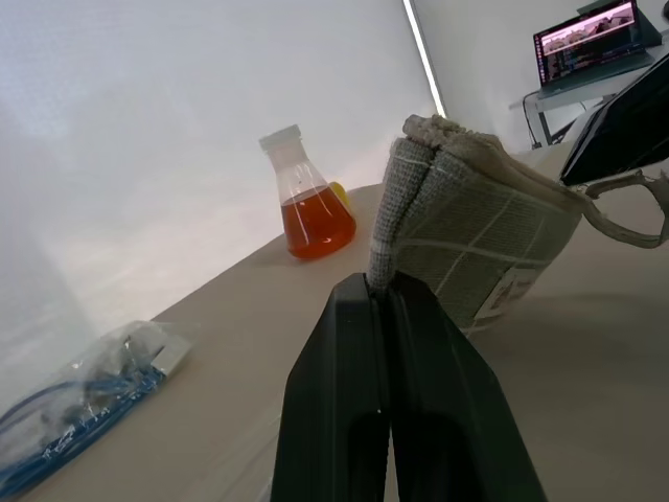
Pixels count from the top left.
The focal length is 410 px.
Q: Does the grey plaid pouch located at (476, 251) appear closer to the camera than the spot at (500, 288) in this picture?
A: yes
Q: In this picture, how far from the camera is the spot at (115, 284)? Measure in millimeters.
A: 675 mm
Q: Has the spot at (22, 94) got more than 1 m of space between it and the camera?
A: no
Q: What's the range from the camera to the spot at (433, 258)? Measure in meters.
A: 0.116 m
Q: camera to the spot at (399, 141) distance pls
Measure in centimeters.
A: 7.8 cm
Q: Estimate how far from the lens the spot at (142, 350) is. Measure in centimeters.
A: 40.2 cm
